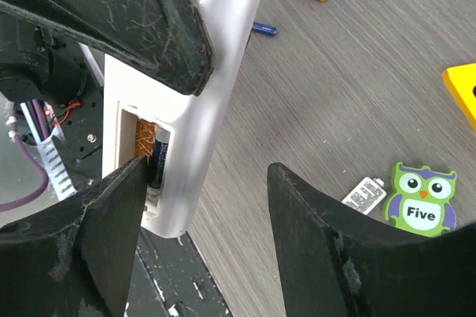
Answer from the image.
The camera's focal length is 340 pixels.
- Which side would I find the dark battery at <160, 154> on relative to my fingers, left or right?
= left
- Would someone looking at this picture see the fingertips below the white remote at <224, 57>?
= yes
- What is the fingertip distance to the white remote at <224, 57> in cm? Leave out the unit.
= 6
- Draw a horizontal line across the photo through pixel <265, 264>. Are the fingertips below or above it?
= above
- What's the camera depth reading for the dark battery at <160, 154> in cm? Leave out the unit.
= 14
